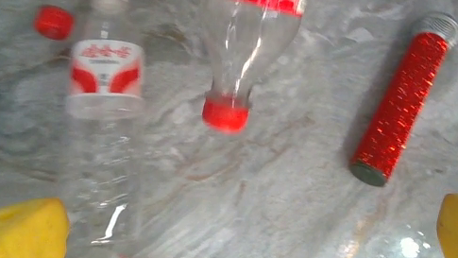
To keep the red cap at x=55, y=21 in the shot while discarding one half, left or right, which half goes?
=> right
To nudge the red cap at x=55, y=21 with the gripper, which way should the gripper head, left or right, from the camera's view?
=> left
